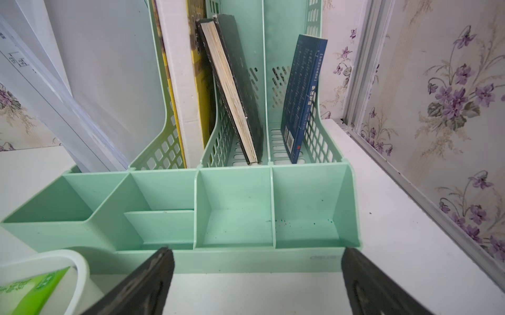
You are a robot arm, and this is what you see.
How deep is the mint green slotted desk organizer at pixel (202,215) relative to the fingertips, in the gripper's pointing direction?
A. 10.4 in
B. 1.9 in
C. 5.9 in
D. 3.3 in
D
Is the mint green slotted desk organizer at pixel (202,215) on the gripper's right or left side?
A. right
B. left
B
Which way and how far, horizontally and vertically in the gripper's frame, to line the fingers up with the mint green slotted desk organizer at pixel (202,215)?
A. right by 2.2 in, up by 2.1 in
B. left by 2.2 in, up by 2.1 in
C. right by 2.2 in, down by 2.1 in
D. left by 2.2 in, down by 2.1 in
D
